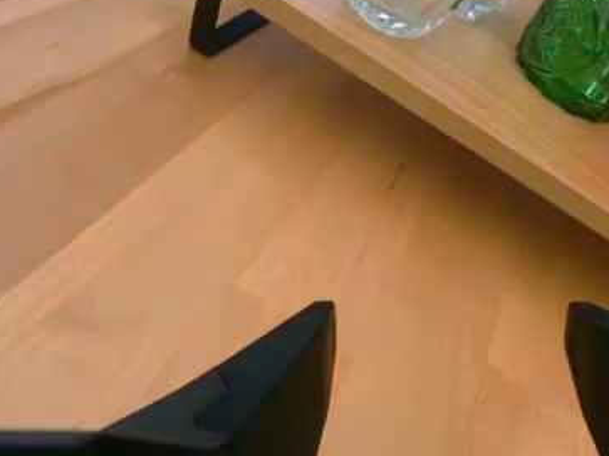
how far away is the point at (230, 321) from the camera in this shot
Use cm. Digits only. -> 17.7
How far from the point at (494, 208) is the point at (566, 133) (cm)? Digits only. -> 4.8
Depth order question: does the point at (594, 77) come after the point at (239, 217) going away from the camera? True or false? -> true
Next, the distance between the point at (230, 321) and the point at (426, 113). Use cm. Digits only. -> 11.5
